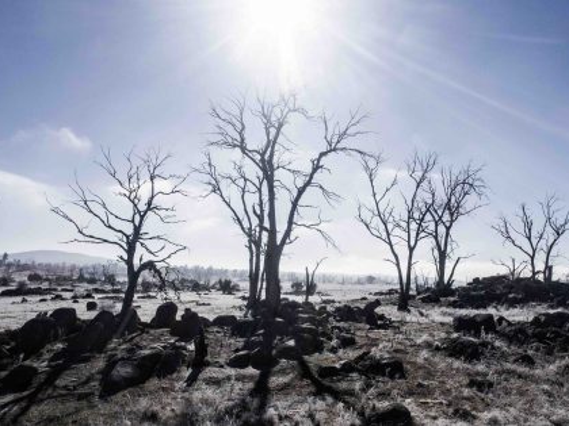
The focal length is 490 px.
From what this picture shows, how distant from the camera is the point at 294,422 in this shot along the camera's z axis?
8.85 meters

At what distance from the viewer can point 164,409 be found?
965 centimetres

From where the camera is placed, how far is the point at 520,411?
9.04 metres

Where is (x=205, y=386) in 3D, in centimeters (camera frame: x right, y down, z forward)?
(-180, 395, 1126)

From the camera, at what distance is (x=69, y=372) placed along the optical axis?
12.6 metres

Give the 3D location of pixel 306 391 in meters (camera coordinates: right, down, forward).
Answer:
(0.48, 3.85, 10.61)

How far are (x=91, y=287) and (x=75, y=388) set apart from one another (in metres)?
61.9

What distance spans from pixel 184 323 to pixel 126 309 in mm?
2605

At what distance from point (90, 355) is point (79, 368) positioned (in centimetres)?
140

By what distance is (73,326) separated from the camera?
18.3 m

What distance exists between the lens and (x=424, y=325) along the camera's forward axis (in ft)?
71.8

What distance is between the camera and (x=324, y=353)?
47.8 ft

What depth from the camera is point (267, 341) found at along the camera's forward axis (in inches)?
602

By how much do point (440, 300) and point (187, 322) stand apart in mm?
23786

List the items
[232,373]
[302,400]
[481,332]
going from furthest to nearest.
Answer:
[481,332]
[232,373]
[302,400]

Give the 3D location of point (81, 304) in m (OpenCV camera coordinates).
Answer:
(-15.29, 6.97, 37.48)

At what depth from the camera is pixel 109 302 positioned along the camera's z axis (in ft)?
121

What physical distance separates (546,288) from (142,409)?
32338 mm

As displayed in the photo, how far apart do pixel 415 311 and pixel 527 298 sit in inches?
364

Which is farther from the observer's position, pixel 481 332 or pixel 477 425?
pixel 481 332

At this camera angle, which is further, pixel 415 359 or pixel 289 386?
pixel 415 359

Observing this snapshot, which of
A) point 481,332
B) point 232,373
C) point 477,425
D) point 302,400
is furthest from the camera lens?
point 481,332

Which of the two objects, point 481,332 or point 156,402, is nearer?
point 156,402
